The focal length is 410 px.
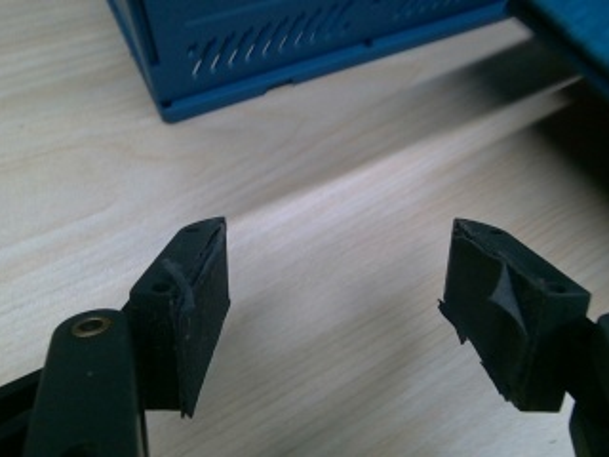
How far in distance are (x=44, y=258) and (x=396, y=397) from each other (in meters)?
0.10

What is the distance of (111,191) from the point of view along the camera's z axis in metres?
0.13

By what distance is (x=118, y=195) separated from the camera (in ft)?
0.42

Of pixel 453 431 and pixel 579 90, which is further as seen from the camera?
pixel 579 90

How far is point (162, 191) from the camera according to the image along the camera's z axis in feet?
0.43

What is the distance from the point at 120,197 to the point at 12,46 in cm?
8.5

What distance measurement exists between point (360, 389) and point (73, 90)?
14.0 cm

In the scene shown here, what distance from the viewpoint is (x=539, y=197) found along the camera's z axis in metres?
0.14

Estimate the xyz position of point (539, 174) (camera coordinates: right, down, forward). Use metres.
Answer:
(0.083, -0.019, 0.146)

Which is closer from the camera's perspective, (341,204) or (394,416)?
(394,416)

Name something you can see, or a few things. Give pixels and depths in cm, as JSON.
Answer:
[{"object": "rack", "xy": [301, 48], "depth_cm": 15.0}]

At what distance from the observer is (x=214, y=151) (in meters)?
0.14

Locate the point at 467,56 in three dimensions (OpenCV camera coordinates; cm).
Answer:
(6.8, -7.2, 17.3)

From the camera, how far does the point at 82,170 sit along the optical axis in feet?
0.43

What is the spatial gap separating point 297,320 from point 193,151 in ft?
0.22

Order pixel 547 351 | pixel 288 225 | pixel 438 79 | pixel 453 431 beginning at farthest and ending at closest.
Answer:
pixel 438 79, pixel 288 225, pixel 453 431, pixel 547 351

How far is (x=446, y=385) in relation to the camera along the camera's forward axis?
0.11 meters

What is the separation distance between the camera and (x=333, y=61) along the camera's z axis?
158 mm
